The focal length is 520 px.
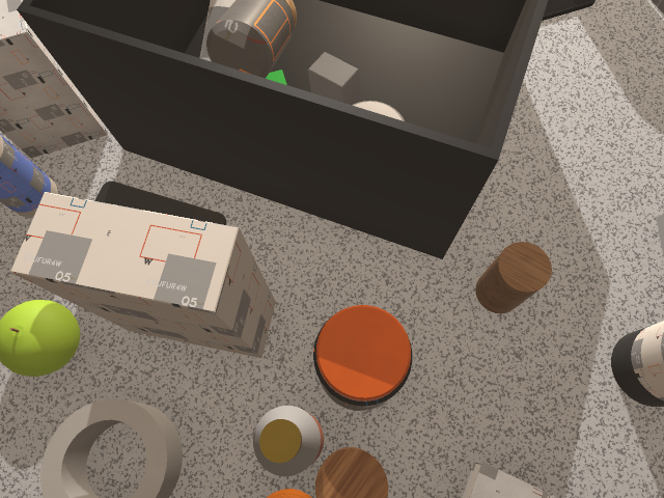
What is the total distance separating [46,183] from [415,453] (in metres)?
0.495

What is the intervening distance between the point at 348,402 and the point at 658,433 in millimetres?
320

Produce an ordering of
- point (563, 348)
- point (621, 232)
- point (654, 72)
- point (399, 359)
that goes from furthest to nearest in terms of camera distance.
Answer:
point (654, 72) → point (621, 232) → point (563, 348) → point (399, 359)

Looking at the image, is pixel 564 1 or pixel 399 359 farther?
pixel 564 1

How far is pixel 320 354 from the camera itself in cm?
43.0

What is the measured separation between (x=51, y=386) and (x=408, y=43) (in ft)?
1.896

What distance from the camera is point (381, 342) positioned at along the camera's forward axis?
43.2cm

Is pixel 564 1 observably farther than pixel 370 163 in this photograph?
Yes

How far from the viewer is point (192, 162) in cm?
58.5

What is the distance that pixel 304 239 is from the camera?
1.924 feet

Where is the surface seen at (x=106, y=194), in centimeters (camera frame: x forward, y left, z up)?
(60.1, 26.0, 6.3)

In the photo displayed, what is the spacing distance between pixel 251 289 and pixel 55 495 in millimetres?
254

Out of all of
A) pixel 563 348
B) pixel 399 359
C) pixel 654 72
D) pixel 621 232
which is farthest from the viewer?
pixel 654 72

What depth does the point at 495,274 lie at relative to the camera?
490mm

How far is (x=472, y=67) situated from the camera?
657 mm

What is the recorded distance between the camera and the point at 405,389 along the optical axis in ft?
1.735

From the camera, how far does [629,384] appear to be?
1.664 ft

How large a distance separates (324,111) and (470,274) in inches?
10.61

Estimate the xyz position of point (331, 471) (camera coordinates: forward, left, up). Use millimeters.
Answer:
(446, 0, -190)

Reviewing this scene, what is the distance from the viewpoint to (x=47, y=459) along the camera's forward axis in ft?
1.536

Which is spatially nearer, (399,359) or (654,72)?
(399,359)

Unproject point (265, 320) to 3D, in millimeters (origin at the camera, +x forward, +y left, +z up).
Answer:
(520, 67, -71)

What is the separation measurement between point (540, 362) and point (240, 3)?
0.463 metres
